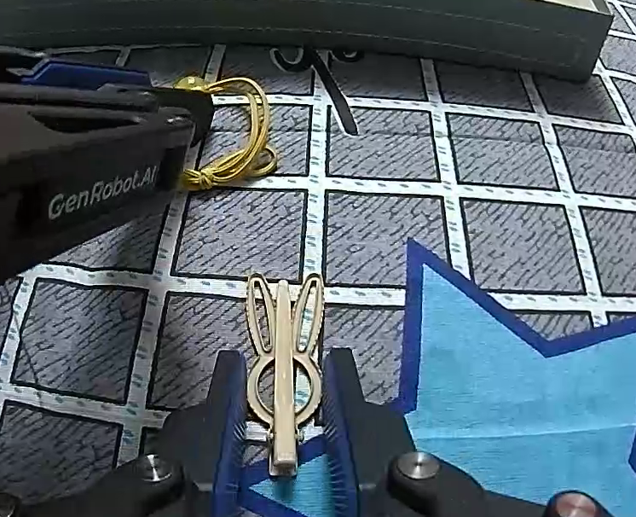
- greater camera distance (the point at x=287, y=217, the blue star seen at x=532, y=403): The point at x=287, y=217
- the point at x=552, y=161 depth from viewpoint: 6.8 inches
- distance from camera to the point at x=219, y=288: 5.7 inches
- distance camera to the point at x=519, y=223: 6.3 inches
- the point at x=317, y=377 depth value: 5.2 inches
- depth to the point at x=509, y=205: 6.4 inches
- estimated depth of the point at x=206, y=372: 5.2 inches
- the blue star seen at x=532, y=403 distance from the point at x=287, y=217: 3.5 inches
